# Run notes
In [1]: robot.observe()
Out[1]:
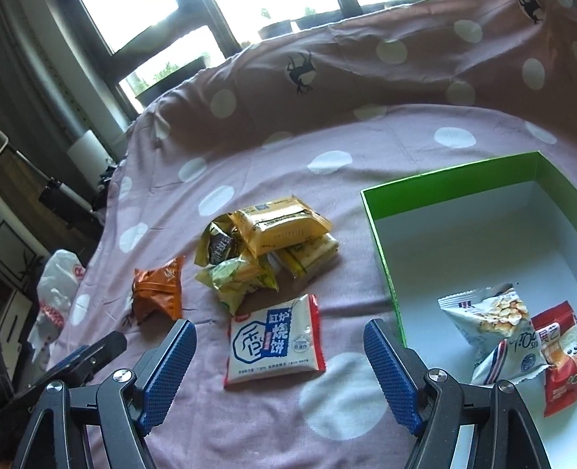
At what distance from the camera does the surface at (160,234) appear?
The depth is 43.0 centimeters.
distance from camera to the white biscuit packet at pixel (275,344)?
20.6 centimeters, roughly.
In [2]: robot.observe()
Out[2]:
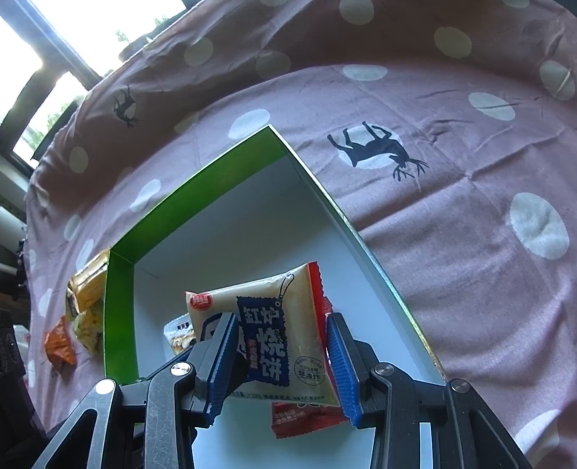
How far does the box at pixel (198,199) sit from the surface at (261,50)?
Roughly 35.8 centimeters in a straight line.
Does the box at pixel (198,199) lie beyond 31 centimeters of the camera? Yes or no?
no
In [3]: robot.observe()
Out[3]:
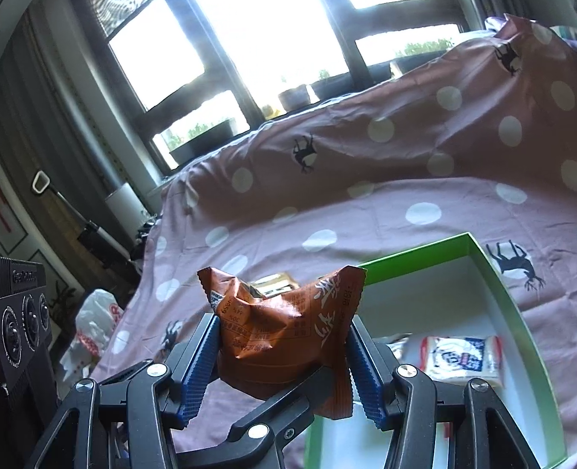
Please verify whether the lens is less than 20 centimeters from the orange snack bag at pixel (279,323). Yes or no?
yes
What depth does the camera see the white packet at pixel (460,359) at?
Looks like 19.3 centimeters.
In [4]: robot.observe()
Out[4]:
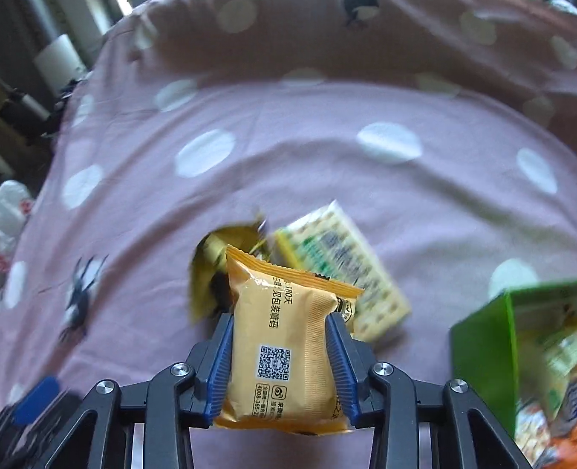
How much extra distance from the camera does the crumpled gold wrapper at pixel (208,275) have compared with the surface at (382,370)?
That's about 7.7 centimeters.
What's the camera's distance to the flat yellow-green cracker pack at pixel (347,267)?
Roughly 16.9 centimeters.
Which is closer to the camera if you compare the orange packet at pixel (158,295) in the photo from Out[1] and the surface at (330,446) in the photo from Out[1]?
The surface at (330,446) in the photo from Out[1] is nearer the lens.
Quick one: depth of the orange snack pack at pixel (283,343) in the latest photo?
10.1 centimeters or so.
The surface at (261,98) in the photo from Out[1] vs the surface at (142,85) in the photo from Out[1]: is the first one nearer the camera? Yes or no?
yes
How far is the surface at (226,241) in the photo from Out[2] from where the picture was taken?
25.4 centimeters.
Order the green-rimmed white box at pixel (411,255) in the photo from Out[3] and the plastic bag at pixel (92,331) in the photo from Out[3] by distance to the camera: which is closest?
It looks like the green-rimmed white box is nearer.
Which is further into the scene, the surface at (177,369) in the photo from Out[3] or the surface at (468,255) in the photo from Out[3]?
My answer is the surface at (468,255) in the photo from Out[3].
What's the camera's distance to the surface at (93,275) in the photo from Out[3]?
Roughly 178.4 centimeters from the viewpoint.
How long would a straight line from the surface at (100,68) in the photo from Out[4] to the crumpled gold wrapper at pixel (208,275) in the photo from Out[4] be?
I get 51.3 centimeters.
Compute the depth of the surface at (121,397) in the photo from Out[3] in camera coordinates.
The camera is 6.1 centimeters from the surface at (121,397) in the photo from Out[3].
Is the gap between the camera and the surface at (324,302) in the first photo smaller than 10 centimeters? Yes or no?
no
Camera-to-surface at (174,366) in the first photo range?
It's 8.5 centimeters away.
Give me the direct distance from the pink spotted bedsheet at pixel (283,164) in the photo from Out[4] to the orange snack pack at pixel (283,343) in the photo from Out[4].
18.1 centimeters
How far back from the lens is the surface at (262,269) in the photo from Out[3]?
It's 51.4 centimeters away.
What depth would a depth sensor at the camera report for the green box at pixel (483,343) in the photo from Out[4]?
Roughly 10.4 centimeters from the viewpoint.
